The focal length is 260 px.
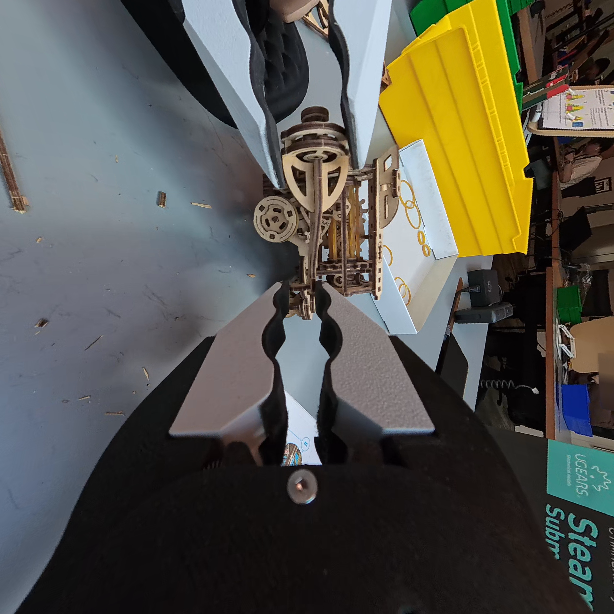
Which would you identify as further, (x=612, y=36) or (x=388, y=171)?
(x=612, y=36)

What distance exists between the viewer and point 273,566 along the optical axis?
4.1 centimetres

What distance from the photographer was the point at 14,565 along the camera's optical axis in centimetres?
10.6

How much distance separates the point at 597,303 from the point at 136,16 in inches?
146.15

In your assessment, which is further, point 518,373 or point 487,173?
point 518,373

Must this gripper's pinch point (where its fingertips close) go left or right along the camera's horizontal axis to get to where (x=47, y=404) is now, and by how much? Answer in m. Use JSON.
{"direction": "left", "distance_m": 0.115}

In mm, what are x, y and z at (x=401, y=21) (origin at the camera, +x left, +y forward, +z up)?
(-149, 406, 450)

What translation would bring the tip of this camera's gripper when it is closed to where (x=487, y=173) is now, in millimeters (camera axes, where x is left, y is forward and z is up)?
(-223, 162, 151)

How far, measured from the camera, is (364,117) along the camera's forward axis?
0.343 feet

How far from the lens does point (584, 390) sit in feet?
4.726

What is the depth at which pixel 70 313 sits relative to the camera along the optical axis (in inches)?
4.85

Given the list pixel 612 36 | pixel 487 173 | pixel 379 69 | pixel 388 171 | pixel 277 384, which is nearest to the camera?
pixel 277 384

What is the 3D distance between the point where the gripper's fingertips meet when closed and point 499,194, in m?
0.327

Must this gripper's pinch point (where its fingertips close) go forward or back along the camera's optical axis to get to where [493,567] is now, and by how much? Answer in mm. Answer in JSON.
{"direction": "back", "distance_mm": 113}

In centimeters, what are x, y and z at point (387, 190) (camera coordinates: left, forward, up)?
(-4.5, 14.5, 6.6)

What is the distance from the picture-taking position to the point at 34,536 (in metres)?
0.110

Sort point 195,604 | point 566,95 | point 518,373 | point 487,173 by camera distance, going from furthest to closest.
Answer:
point 518,373 → point 566,95 → point 487,173 → point 195,604

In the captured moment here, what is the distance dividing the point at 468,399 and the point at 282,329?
0.491 metres

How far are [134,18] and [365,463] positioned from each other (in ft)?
0.817

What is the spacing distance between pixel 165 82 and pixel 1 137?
9.2 centimetres

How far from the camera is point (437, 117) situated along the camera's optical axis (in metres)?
0.301

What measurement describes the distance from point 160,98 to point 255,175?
0.227 feet

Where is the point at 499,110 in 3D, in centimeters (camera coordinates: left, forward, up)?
(-30.8, 41.1, 31.4)

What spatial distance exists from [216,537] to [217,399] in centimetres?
3.2

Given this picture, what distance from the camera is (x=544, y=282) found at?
184.5cm

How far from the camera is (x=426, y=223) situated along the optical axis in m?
0.381

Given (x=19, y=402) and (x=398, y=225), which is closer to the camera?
(x=19, y=402)
